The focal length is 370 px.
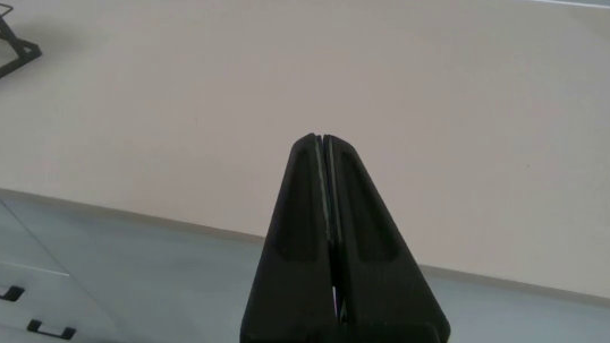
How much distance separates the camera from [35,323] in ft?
2.932

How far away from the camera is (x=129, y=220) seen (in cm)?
36.8

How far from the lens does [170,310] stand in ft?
2.042

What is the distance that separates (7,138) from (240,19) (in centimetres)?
37.3

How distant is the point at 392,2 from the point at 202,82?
396 millimetres

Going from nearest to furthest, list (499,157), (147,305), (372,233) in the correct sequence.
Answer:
(372,233) → (499,157) → (147,305)

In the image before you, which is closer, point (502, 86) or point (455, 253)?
point (455, 253)

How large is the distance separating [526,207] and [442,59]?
0.882 ft

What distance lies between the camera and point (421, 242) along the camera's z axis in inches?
13.98

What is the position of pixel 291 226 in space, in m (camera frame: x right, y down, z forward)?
(-0.003, 0.012, 0.084)

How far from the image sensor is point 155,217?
358 mm

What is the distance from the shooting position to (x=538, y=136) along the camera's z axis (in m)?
0.457

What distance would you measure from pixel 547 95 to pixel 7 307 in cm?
115.1

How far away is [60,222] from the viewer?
0.417 meters

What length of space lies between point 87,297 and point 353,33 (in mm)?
644

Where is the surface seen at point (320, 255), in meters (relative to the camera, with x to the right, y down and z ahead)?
(0.003, 0.017, 0.078)

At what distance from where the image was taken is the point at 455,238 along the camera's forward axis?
0.360 meters

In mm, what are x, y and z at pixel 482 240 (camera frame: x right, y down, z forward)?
(168, 66, 360)

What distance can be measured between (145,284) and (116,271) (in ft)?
0.155

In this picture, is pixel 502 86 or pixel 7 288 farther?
pixel 7 288

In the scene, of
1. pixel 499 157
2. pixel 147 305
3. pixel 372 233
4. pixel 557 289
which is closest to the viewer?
pixel 372 233

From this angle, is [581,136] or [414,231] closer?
[414,231]

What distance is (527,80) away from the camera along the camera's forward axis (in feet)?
1.738
